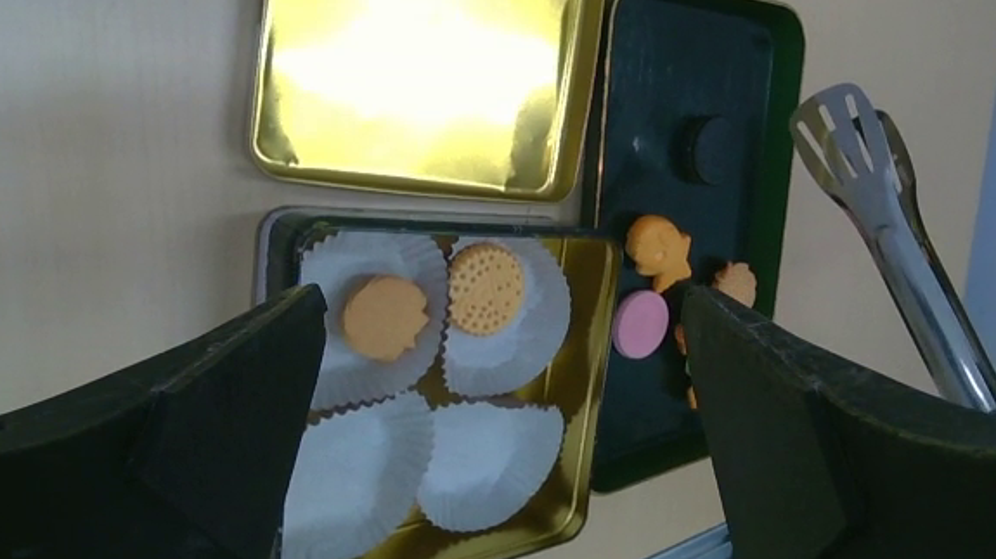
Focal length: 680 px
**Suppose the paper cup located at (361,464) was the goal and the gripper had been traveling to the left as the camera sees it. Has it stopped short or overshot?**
Stopped short.

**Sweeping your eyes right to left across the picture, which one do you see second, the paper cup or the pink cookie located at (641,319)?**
The paper cup.

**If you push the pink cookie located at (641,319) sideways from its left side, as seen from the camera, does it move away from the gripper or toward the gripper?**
Away from the gripper.

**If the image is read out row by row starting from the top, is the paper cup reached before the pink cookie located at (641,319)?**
No.

